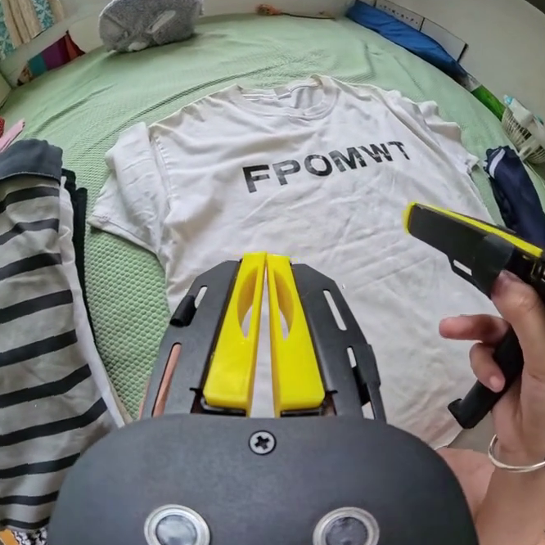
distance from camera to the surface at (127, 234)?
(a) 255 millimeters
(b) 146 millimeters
(a)
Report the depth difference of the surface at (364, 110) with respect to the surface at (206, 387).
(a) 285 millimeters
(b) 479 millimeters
(a)
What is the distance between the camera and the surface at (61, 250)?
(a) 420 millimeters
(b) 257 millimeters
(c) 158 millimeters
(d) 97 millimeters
(c)
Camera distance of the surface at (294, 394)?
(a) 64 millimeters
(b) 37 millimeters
(a)
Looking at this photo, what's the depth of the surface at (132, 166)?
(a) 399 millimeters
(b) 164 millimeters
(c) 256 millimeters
(c)
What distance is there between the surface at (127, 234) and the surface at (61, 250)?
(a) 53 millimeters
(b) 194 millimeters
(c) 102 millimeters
(c)
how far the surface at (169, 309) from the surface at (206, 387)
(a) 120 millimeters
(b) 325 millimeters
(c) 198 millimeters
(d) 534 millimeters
(c)
